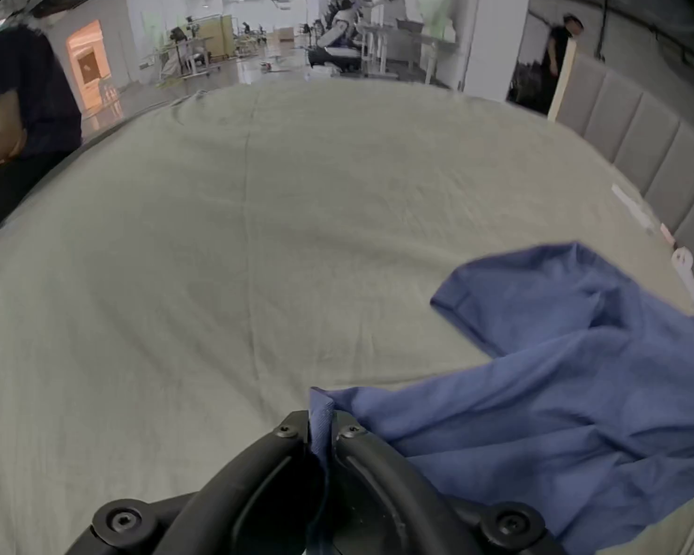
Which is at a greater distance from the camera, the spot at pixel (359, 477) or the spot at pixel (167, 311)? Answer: spot at pixel (167, 311)
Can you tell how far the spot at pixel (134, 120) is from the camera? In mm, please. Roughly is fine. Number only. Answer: 411
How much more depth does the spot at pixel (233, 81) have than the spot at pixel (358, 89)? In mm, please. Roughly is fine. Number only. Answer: 2445
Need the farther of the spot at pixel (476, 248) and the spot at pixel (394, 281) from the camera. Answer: spot at pixel (476, 248)
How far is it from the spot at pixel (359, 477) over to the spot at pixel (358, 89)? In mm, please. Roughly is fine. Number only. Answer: 623
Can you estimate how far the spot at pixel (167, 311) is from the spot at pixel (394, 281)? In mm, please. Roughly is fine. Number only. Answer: 138
